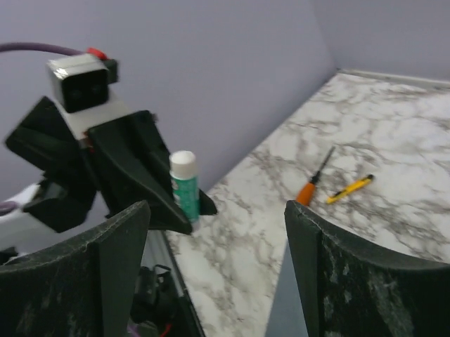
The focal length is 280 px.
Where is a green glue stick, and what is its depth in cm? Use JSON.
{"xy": [183, 163], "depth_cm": 19.7}
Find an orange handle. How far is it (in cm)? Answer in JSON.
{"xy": [304, 198], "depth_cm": 58.2}
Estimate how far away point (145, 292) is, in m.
0.527
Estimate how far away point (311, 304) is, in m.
0.102
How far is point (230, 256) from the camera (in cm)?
62.1
